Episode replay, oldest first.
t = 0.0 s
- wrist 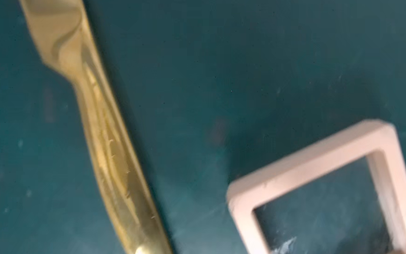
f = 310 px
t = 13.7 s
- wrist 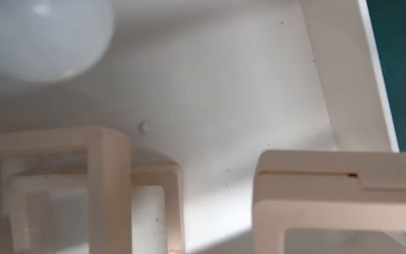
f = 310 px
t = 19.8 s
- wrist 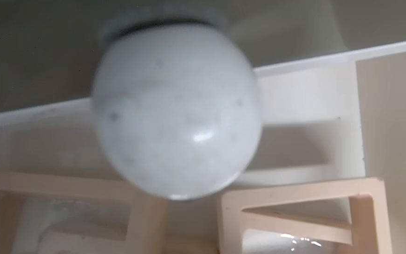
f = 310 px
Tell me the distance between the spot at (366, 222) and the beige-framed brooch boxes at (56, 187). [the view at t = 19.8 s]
4.8 inches

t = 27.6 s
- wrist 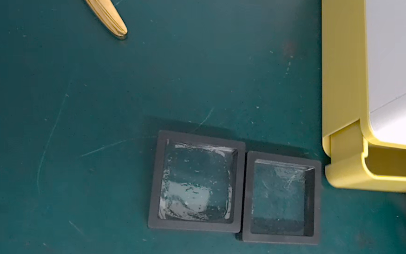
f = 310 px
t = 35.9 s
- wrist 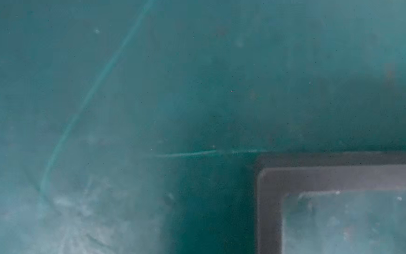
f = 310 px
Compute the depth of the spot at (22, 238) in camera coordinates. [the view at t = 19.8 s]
5.8 inches

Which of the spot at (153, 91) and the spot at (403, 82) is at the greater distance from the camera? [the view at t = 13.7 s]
The spot at (403, 82)

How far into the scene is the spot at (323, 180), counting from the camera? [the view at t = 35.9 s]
3.0 inches

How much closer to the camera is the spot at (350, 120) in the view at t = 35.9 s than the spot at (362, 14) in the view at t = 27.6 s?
6.0 inches

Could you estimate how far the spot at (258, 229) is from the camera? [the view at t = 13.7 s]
2.6 inches

